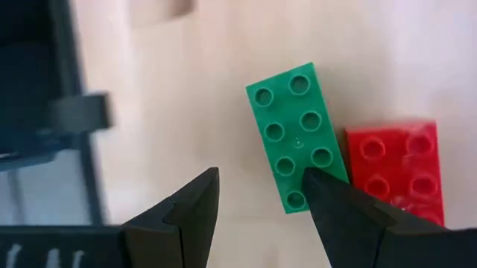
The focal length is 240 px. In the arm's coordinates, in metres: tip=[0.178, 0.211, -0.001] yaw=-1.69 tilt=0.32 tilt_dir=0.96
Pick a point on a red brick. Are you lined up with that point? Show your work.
Red brick: pixel (399, 173)
Where the gripper would land: (263, 175)
Gap right in the picture ≈ 0.053 m
Gap up in the picture ≈ 0.007 m
Picture right, in the arm's axes = (cos(yaw), sin(yaw)) = (cos(-1.69), sin(-1.69)) = (-0.119, -0.993)
Picture up, in the arm's axes = (-sin(yaw), cos(yaw)) = (0.993, -0.119)
Move = gap right × picture right + gap up × picture up = 0.053 × (-0.119, -0.993) + 0.007 × (0.993, -0.119) = (0.001, -0.053) m
New position = tip + move = (0.178, 0.211) + (0.001, -0.053) = (0.179, 0.158) m
Distance to move = √(0.001² + (-0.053)²) = 0.053 m
Lined up (within 0.02 m)? 0.053 ≥ 0.02, so no
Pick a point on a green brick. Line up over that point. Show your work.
Green brick: pixel (298, 138)
Where the gripper would land: (263, 175)
Gap right in the picture ≈ 0.015 m
Gap up in the picture ≈ 0.020 m
Picture right, in the arm's axes = (cos(yaw), sin(yaw)) = (cos(-1.69), sin(-1.69)) = (-0.119, -0.993)
Picture up, in the arm's axes = (-sin(yaw), cos(yaw)) = (0.993, -0.119)
Move = gap right × picture right + gap up × picture up = 0.015 × (-0.119, -0.993) + 0.020 × (0.993, -0.119) = (0.018, -0.017) m
New position = tip + move = (0.178, 0.211) + (0.018, -0.017) = (0.196, 0.194) m
Distance to move = √(0.018² + (-0.017)²) = 0.025 m
Already lined up (within 0.02 m)? 0.025 ≥ 0.02, so no
